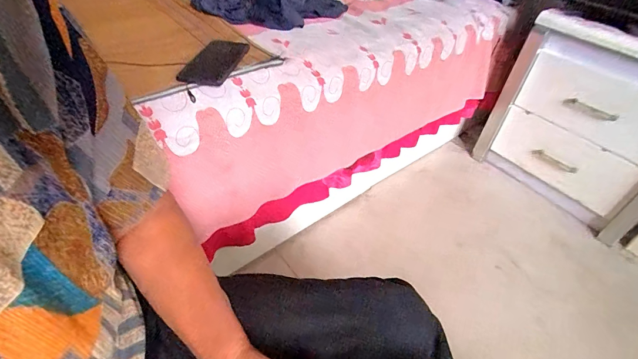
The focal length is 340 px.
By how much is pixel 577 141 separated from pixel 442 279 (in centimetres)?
56.1

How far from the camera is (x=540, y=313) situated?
810 millimetres

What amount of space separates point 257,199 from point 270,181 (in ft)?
0.14

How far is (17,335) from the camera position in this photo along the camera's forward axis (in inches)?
7.26

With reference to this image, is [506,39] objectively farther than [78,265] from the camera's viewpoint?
Yes

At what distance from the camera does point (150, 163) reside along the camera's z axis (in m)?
0.31

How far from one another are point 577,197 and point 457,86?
482mm

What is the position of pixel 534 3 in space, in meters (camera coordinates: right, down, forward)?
(0.663, -0.539, 1.052)

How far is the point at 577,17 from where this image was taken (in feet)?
2.99

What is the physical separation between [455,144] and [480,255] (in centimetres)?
47.7

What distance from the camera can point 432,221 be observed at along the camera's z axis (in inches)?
38.85

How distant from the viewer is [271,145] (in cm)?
64.0

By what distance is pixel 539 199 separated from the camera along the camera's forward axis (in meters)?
1.10

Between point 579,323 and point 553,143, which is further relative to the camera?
point 553,143

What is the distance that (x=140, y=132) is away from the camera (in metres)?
0.30

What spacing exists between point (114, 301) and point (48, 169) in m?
0.12

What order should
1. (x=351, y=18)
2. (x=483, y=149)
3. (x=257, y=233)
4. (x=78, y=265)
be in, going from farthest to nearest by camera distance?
(x=483, y=149) > (x=351, y=18) > (x=257, y=233) > (x=78, y=265)

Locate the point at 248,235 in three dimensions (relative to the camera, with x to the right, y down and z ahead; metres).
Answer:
(-0.147, 0.118, 0.718)

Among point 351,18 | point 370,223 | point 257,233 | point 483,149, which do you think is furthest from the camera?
point 483,149

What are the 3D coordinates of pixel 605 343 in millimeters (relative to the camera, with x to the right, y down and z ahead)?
(636, 364, 759)

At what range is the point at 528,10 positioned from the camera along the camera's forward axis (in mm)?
1121

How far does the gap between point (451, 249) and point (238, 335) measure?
0.77 m

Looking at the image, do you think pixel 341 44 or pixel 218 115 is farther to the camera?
pixel 341 44
